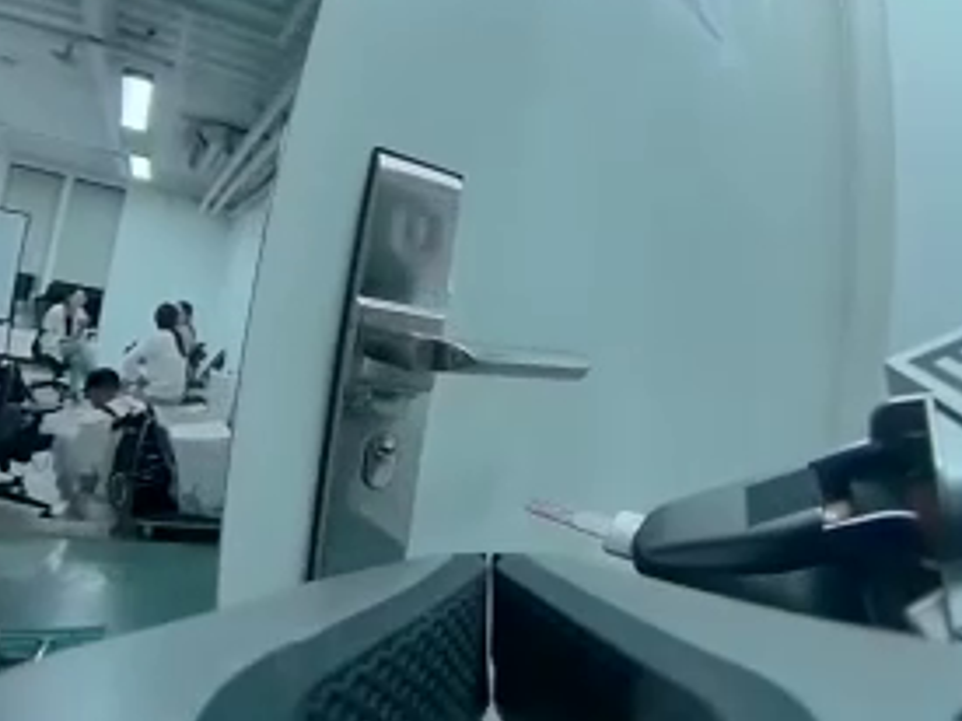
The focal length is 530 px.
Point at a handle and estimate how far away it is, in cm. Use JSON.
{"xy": [411, 341], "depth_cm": 35.5}
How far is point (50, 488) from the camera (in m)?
2.149
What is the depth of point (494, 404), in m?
0.408
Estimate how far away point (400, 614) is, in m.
0.080
